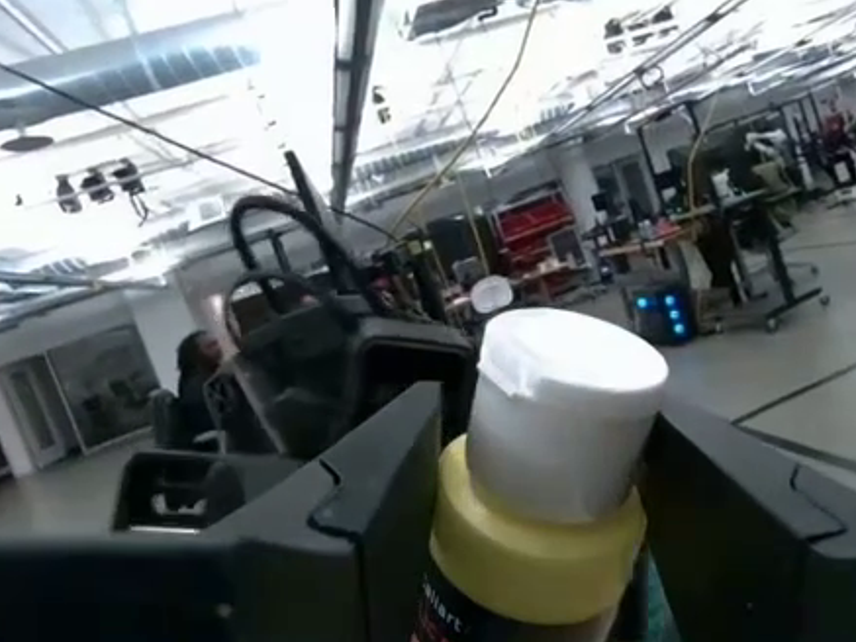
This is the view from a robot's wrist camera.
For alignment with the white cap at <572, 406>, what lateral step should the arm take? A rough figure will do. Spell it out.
two millimetres to the right

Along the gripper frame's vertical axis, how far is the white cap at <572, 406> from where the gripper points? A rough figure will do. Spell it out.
thirteen millimetres up

